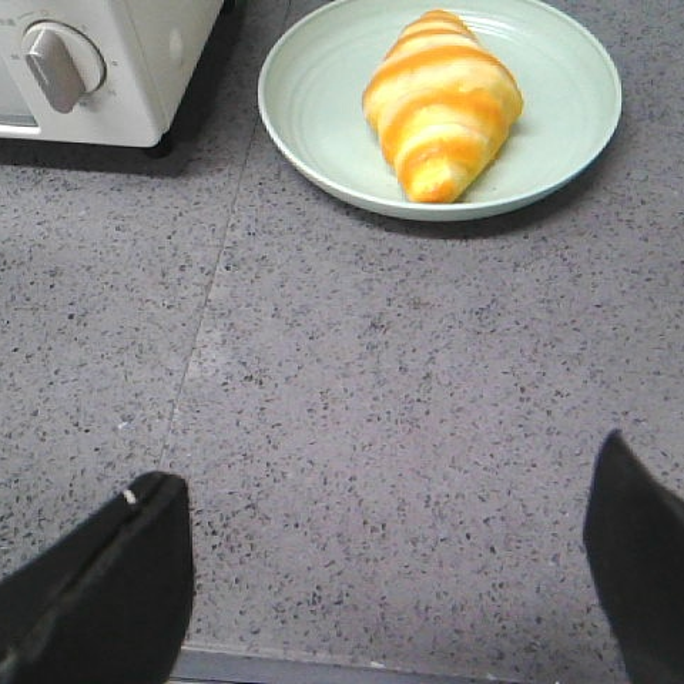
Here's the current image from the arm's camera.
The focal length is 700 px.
fingertip plane to the plate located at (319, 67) ... 34.9 centimeters
end effector tip to the bread distance ... 27.3 centimeters
the plate offset left or right of the jaws ... 3.6 centimeters left
